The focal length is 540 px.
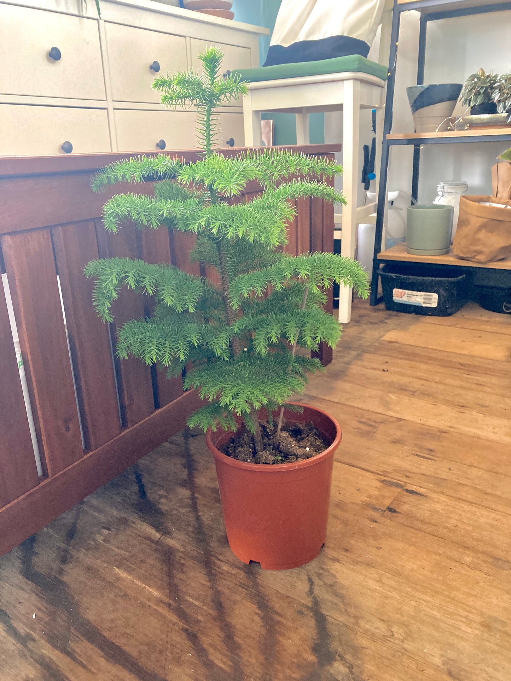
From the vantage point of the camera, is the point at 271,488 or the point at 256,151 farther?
the point at 256,151

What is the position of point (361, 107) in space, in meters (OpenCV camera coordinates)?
(0.41, -0.90, 2.06)

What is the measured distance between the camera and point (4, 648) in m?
0.77

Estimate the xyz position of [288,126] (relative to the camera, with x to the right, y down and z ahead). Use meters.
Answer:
(0.16, -1.08, 2.70)

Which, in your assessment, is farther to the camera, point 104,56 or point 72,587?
point 104,56

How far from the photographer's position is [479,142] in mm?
2270

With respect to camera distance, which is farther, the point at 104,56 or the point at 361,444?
the point at 104,56

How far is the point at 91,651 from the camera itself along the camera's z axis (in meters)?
0.76

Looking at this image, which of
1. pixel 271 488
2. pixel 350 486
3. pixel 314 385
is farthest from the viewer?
pixel 314 385

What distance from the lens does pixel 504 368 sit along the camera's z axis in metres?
1.64

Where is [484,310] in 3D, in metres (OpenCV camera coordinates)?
(0.94, -0.12, 2.19)

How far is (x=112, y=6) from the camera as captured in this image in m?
1.80

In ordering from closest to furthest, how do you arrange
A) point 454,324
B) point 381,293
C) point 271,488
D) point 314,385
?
point 271,488
point 314,385
point 454,324
point 381,293

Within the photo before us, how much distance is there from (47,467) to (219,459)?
0.33 m

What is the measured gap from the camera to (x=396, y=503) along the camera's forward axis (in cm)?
106

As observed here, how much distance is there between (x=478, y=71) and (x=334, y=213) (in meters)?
0.83

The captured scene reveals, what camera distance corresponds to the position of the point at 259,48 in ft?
8.54

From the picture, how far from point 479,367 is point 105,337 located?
1173 mm

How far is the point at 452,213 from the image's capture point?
2.19 metres

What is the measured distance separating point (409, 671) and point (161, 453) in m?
0.72

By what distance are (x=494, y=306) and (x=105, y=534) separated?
69.4 inches

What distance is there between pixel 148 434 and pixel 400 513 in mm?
560

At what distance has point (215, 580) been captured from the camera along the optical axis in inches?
34.8
